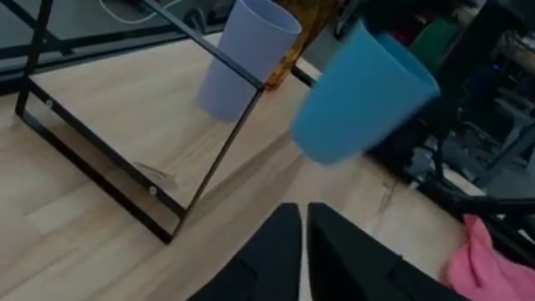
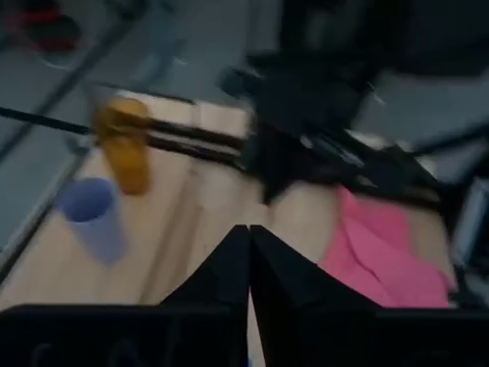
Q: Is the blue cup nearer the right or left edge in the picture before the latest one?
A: Right
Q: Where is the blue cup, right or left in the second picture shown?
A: Left
